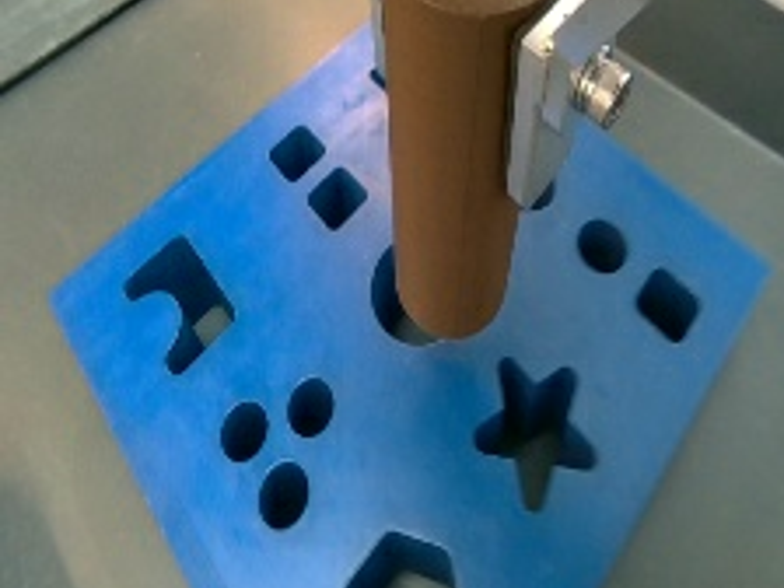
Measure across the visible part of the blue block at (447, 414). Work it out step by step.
True span ≈ 24.1 cm
Edge pixels: (118, 235), (635, 517)
Span in the image = √((635 - 118)² + (517 - 235)²) = 589 px
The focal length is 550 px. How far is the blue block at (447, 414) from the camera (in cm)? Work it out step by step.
Depth = focal length · true span / span in the image = 550 · 24.1 / 589 = 22.5 cm
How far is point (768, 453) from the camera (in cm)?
24.8
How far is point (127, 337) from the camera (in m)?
0.231
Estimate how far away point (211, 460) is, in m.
0.206
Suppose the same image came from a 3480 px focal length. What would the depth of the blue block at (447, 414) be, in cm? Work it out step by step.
Depth = focal length · true span / span in the image = 3480 · 24.1 / 589 = 142.4 cm
